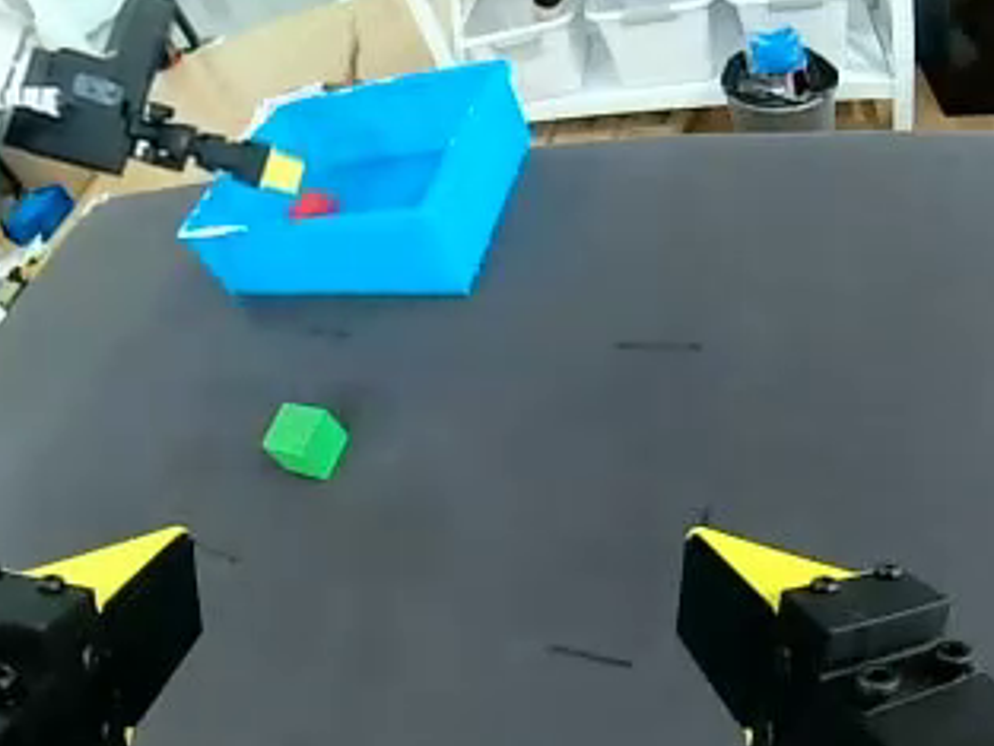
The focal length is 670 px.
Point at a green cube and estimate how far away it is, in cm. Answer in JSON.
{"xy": [303, 439], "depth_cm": 34.6}
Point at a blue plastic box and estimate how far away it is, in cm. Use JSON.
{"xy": [417, 153], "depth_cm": 54.3}
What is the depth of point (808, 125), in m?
1.195
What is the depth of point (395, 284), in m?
0.431
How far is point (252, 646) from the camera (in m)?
0.300
